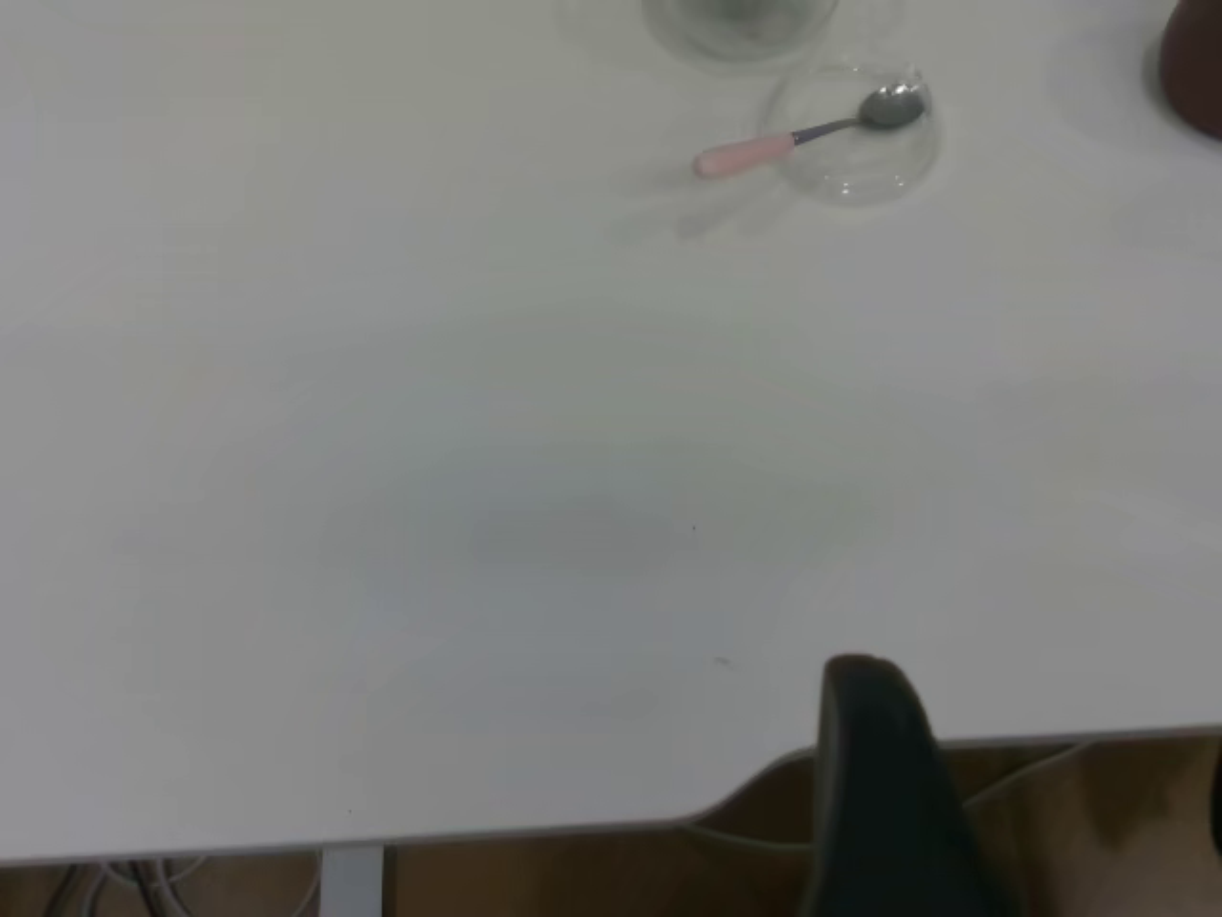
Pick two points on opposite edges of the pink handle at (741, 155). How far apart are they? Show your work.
Actual span ≈ 5.1 cm
Endpoints: (693, 168), (793, 143)
Span in pixels = √((793 − 693)² + (168 − 143)²) = 103 px
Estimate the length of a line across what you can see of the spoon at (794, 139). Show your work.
Actual span ≈ 12.4 cm
Endpoints: (695, 173), (923, 96)
Span in pixels = √((923 − 695)² + (173 − 96)²) = 241 px
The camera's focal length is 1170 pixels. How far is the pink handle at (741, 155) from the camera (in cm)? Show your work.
Depth = focal length × actual span / span in pixels = 1170 × 5.1 / 103 = 57.9 cm
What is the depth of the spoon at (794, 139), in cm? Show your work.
Depth = focal length × actual span / span in pixels = 1170 × 12.4 / 241 = 60.2 cm
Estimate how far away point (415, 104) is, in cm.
59.4
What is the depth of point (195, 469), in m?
0.51
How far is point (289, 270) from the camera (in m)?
0.55
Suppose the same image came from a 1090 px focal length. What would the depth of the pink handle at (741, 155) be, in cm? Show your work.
Depth = focal length × actual span / span in pixels = 1090 × 5.1 / 103 = 54.0 cm
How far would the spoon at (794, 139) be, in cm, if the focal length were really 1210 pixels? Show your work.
Depth = focal length × actual span / span in pixels = 1210 × 12.4 / 241 = 62.3 cm
